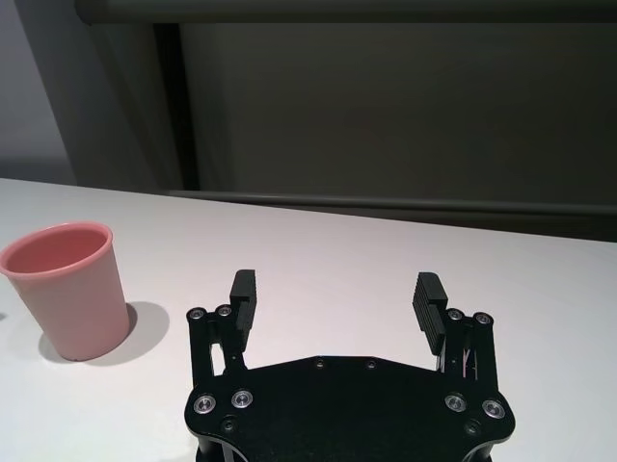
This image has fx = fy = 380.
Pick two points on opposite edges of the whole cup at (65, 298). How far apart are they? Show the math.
Real size ≈ 9.9 cm
Edges: (50, 227), (79, 361)
Size in pixels = √((79 − 50)² + (361 − 227)²) = 137 px
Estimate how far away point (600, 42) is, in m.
0.743
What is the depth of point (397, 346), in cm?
28.5
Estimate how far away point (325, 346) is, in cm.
28.6
